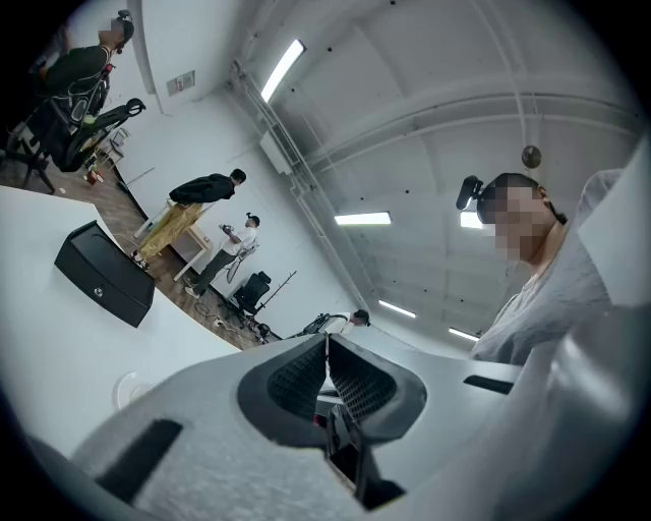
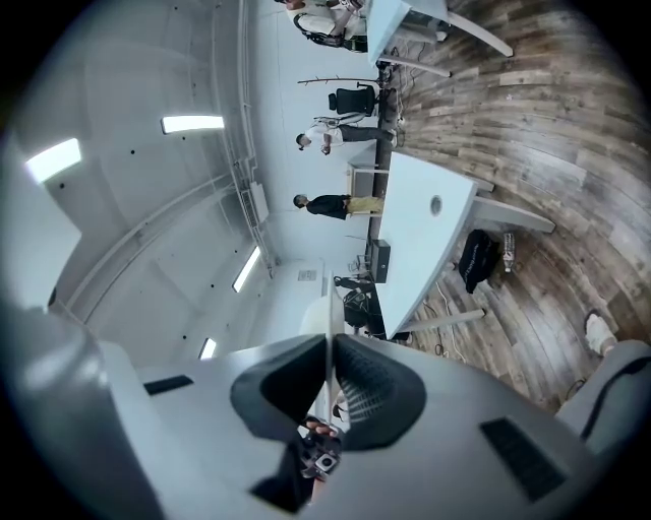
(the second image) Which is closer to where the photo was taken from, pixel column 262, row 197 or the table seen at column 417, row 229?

The table seen at column 417, row 229.

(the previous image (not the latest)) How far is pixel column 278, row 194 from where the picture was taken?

About 3.30 metres.

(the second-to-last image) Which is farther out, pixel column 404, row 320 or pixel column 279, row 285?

Pixel column 404, row 320.

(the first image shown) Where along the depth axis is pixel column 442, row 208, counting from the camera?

About 2.05 metres.

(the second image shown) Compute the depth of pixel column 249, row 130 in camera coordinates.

About 2.30 metres.

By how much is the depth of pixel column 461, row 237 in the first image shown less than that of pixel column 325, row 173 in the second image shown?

1.12 metres.

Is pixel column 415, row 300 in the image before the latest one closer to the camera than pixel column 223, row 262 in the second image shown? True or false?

False.

